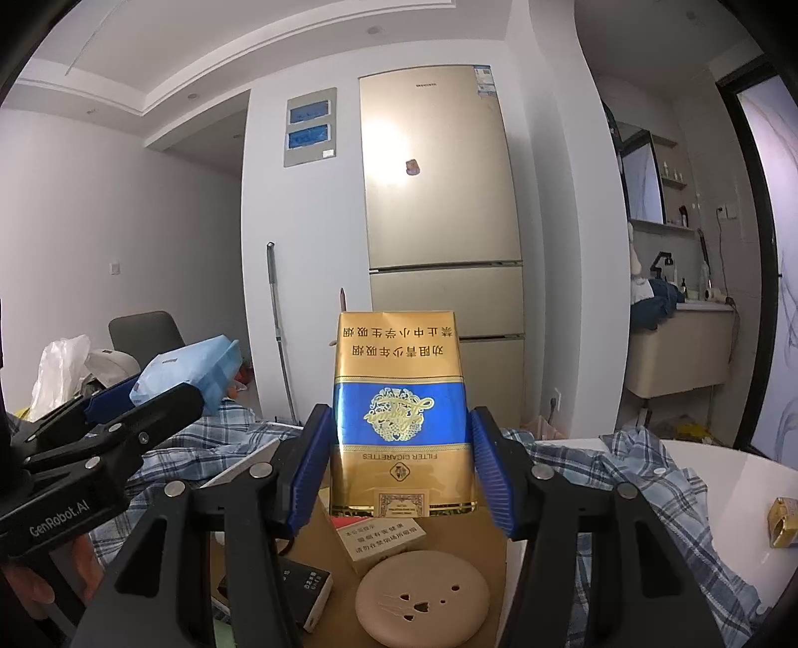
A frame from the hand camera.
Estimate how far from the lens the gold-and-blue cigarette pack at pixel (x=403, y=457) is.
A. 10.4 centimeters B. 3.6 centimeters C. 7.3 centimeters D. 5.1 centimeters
A
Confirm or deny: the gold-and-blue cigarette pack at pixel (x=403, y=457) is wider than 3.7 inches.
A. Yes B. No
B
